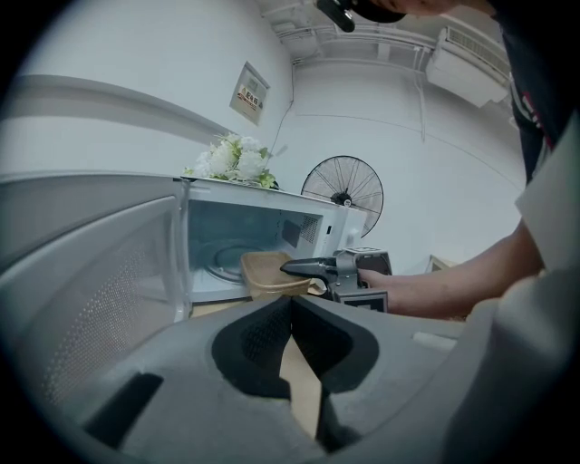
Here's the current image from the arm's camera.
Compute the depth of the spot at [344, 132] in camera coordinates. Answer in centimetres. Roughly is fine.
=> The spot at [344, 132] sits about 138 cm away.
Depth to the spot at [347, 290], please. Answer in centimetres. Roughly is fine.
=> Close to 15 cm.
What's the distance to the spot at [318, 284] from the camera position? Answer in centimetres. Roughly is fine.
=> The camera is 39 cm from the spot at [318, 284].
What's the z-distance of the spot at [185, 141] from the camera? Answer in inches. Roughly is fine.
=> Estimated at 31 in.
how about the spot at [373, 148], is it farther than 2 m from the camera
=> no
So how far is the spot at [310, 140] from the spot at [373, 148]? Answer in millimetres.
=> Around 772 mm.
